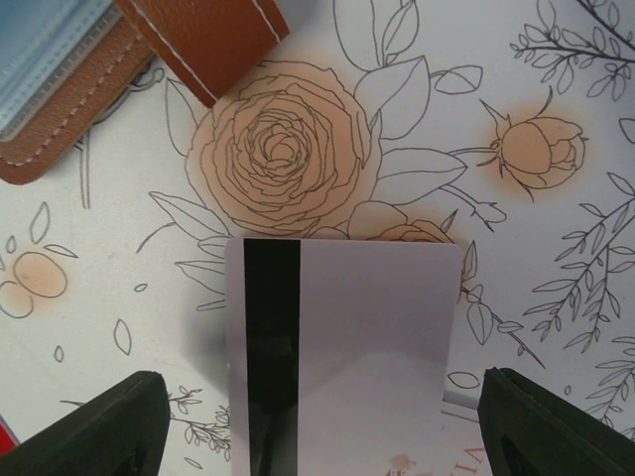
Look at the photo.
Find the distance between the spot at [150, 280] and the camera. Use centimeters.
approx. 10.2 cm
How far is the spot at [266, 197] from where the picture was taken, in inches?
approx. 3.8 in
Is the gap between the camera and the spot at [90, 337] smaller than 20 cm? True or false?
true
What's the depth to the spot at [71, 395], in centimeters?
approx. 11.2 cm
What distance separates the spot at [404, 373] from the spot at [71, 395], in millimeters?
approx. 87 mm
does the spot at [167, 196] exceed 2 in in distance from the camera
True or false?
true
